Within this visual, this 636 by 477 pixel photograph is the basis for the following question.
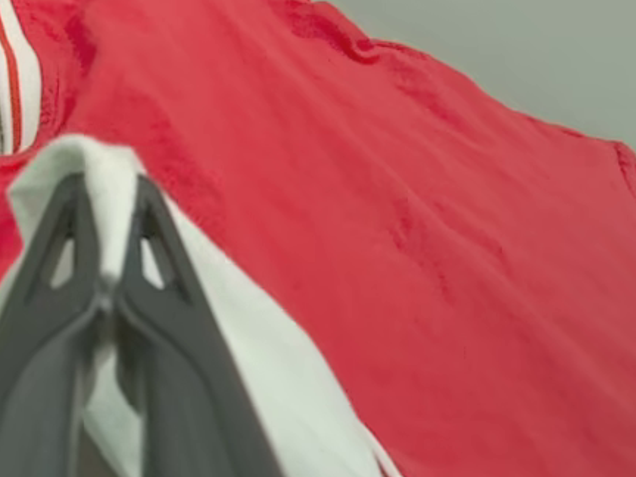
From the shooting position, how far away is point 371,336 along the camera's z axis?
10.74 inches

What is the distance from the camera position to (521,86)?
3.167ft

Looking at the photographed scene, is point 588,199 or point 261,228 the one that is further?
point 588,199

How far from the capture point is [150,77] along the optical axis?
10.22 inches

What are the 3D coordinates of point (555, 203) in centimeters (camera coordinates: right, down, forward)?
(11.8, -2.0, 42.5)

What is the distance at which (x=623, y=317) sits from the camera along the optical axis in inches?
15.19

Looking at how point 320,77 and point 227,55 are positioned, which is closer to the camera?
point 227,55

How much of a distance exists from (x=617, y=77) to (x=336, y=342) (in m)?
0.83

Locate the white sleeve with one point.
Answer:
(306, 418)

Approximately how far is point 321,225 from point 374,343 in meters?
0.05

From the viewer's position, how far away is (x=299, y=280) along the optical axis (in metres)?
0.26

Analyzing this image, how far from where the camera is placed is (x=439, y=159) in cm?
38.1

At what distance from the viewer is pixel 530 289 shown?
34.8cm

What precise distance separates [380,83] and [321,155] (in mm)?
103

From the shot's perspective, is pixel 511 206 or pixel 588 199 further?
pixel 588 199

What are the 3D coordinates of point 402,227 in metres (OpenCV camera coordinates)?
(0.033, -0.005, 0.321)

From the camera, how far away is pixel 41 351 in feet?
0.22
